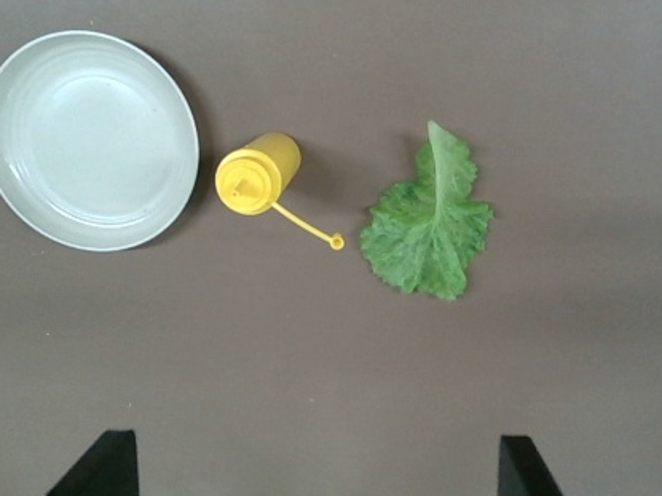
If the green lettuce leaf near (421, 238) drifted to the left in the image, would it gain clearance from the yellow squeeze bottle near (256, 173)?
1) no 2) yes
1

Are both of these false from the camera's view: 'the yellow squeeze bottle near (256, 173) is left of the gripper' and 'the gripper is right of the yellow squeeze bottle near (256, 173)'?
1) yes 2) no
2

